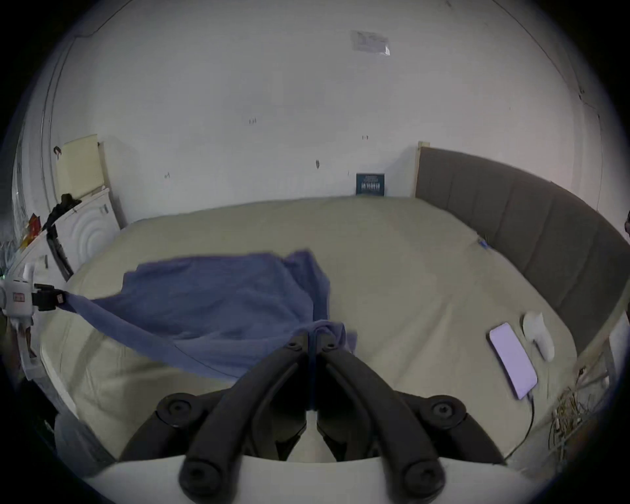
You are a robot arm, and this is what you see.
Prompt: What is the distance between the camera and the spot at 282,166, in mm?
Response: About 950 mm.

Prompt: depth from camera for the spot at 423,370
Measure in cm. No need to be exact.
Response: About 22 cm.

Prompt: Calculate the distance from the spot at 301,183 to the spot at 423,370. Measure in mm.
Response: About 1005 mm.

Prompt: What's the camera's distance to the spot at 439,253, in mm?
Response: About 452 mm.

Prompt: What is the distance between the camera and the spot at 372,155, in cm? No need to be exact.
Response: About 94 cm.

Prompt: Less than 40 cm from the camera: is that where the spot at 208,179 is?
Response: No.

